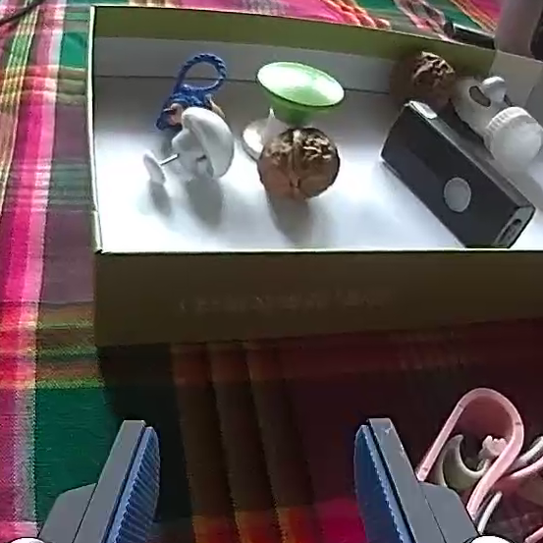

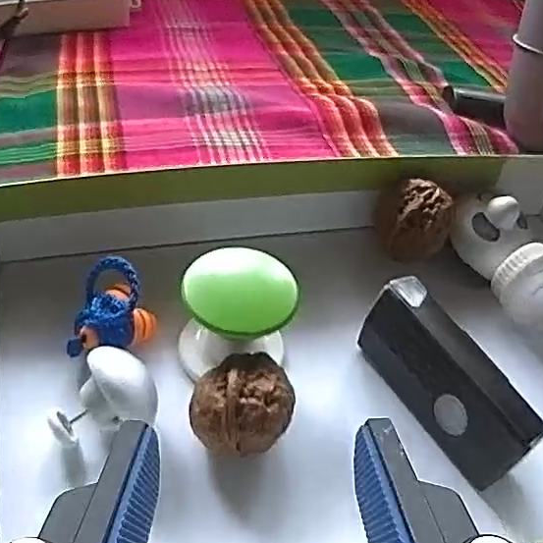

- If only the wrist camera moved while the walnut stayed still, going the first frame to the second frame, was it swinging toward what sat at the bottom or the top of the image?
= the top
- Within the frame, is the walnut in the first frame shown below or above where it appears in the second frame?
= above
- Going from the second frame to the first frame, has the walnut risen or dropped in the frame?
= risen
